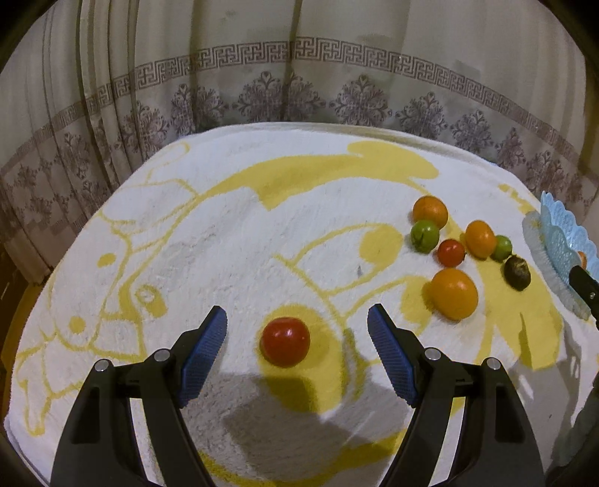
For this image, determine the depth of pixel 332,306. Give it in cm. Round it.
I'd say 16 cm.
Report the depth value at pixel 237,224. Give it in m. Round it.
Around 0.20 m.
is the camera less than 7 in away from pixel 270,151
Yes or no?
no
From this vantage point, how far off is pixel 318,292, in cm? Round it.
Close to 16 cm.
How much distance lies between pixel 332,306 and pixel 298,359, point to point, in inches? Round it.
Approximately 2 in.
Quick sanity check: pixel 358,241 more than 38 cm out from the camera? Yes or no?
no
